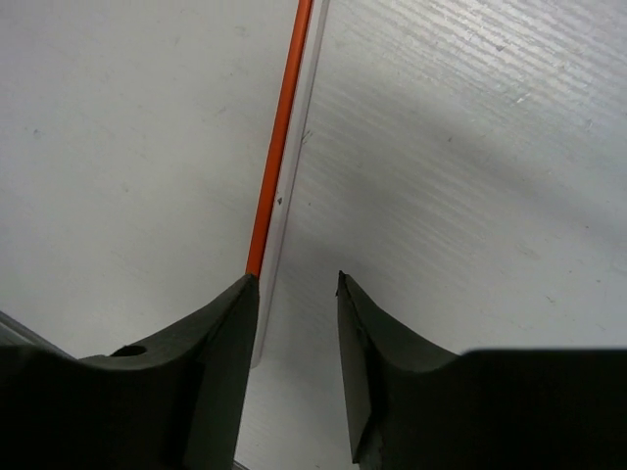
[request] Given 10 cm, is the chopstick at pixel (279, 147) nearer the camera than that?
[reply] No
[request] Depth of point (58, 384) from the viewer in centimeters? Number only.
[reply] 3.8
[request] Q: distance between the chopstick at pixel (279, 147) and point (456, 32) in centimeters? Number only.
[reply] 8.0
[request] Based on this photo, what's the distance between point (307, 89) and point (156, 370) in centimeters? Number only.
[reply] 13.0
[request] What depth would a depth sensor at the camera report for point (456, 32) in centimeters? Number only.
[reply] 13.7
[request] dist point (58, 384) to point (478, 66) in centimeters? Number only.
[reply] 15.4
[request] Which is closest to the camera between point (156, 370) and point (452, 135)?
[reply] point (156, 370)
